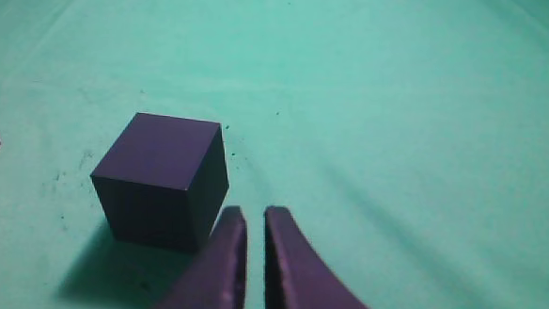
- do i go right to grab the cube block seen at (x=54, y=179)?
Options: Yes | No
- No
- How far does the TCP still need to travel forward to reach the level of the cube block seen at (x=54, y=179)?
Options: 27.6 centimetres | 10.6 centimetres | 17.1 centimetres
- 17.1 centimetres
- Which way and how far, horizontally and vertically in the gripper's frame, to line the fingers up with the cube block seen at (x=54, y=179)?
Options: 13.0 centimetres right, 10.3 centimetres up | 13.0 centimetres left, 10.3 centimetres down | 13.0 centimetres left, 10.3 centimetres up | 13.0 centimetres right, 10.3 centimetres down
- 13.0 centimetres left, 10.3 centimetres down
